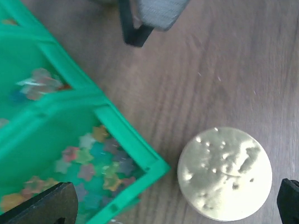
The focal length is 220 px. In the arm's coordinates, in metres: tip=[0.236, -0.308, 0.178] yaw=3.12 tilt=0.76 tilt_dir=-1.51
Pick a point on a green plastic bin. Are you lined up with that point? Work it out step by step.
Green plastic bin: at (135, 141)
Where the gripper would land if lowered straight down: (186, 190)
Offset right in the picture ~ -0.056 m
Offset up in the picture ~ 0.053 m
Picture right, in the arm's axes = (cos(yaw), sin(yaw)) = (cos(3.12), sin(3.12)) = (-1.000, 0.022)
Picture up, in the arm's axes = (-sin(yaw), cos(yaw)) = (-0.022, -1.000)
Move = offset right * picture right + offset up * picture up = -0.056 * (-1.000, 0.022) + 0.053 * (-0.022, -1.000) = (0.055, -0.054) m
Goal = tip + move = (0.236, -0.308) + (0.055, -0.054) = (0.291, -0.362) m
Distance to move = sqrt(0.055**2 + (-0.054)**2) = 0.077 m
Lined up (within 0.02 m)? 0.077 >= 0.02, so no
